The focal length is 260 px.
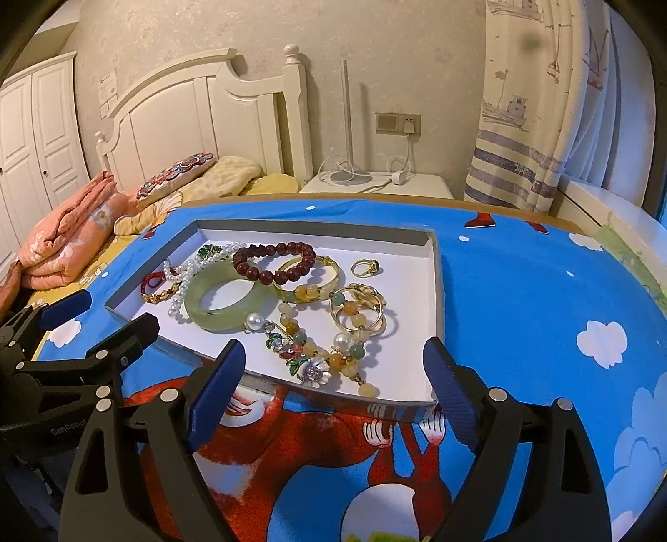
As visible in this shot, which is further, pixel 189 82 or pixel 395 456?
pixel 189 82

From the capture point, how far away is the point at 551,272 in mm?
215

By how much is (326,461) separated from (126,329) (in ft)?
0.425

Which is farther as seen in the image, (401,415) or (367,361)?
(367,361)

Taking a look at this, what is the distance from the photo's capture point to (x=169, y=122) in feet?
3.017

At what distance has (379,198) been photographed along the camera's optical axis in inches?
14.84

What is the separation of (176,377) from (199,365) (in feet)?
0.090

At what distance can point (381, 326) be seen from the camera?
0.605 ft

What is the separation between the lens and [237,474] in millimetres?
105

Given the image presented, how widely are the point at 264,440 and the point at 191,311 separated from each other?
0.120m

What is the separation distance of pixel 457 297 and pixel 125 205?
131.7 centimetres

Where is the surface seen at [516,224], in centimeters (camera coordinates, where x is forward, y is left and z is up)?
(29.5, -25.8, 7.3)

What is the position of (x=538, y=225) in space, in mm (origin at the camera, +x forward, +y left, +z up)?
(292, -306, 75)

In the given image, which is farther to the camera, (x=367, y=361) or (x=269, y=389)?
(x=367, y=361)

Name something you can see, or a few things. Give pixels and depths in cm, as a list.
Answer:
- jewelry (274, 292): 21.4 cm

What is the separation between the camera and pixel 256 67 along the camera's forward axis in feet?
2.531

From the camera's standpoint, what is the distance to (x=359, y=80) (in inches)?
29.93

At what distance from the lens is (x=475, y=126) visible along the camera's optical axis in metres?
0.759
